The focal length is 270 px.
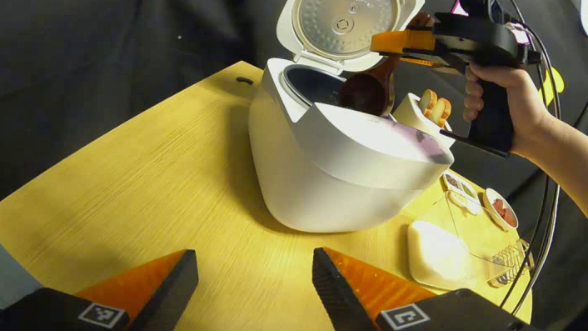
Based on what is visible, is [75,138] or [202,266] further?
[75,138]

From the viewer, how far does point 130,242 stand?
0.798 ft

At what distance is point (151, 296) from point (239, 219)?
0.828 ft

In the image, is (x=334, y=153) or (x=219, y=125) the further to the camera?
(x=219, y=125)

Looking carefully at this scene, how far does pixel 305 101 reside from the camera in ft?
1.11

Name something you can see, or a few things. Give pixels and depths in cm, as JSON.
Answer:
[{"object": "yellow wooden bench", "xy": [167, 196], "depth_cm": 31.6}, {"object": "white rice cooker", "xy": [337, 178], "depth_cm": 27.2}]

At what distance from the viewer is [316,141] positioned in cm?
25.9

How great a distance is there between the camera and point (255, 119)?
16.75 inches

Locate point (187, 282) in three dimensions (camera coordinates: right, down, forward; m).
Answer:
(-0.057, 0.078, 0.131)

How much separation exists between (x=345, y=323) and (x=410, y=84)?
33.50 inches

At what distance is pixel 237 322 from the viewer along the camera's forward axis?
23.3 centimetres

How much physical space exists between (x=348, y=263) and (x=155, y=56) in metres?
0.91

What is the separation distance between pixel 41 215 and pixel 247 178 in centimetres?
30.5

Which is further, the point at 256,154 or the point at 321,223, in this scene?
the point at 256,154

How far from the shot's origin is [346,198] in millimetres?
299

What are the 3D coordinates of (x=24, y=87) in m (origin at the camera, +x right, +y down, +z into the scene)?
(-0.697, -0.209, 0.394)

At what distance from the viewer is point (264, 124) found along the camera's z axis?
1.248ft

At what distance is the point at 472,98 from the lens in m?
0.27
